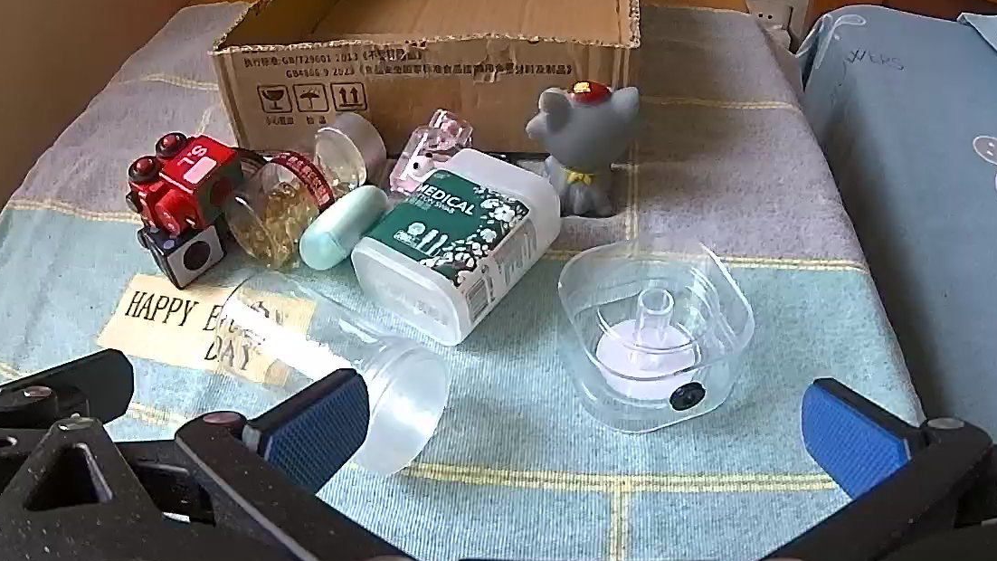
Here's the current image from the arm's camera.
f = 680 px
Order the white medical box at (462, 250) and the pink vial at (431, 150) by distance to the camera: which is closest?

the white medical box

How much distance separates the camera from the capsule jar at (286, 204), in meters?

0.316 meters

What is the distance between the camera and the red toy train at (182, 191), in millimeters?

292 millimeters

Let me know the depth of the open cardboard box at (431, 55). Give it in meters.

0.350 meters

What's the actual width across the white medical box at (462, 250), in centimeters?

6.5 centimeters

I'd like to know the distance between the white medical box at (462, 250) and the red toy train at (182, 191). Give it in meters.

0.149 meters

